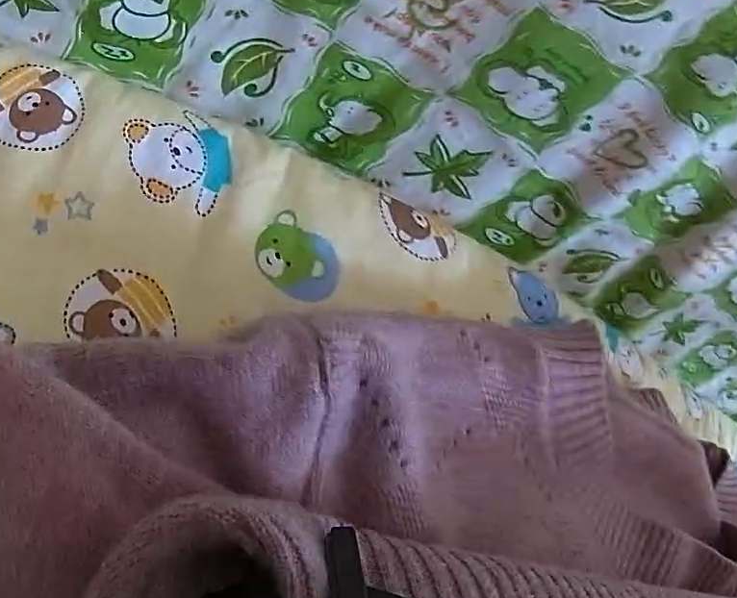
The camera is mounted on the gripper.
Point (444,335) is at a depth of 19.0 centimeters.
Point (161,299) is at a depth of 15.0 centimeters.
Point (53,358) is at a depth of 12.4 centimeters.
Point (29,387) is at a depth of 11.6 centimeters.
Point (513,441) is at a depth of 19.0 centimeters.
